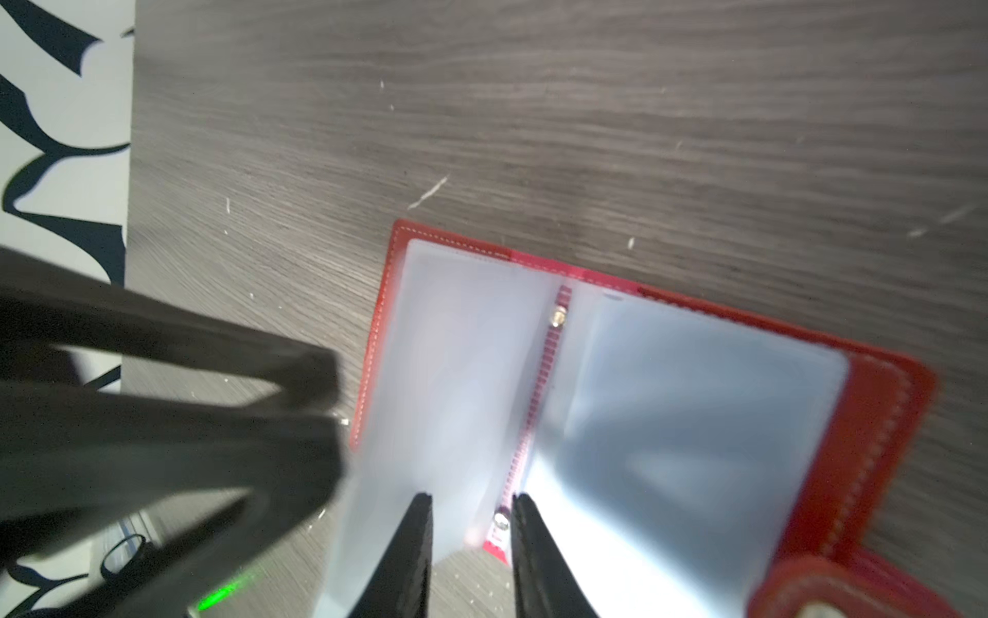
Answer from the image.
Question: How far left/right must the TCP travel to sit in line with the stitched red leather-look card holder located at (698, 432)? No need to be exact. Say it as you would aloud.
Answer: Right: six centimetres

Question: on the wrist cam picture how far up or down is the stitched red leather-look card holder located at (698, 432) from where the fingers aim
No need to be exact. Say it as you would aloud.
Answer: Up: two centimetres

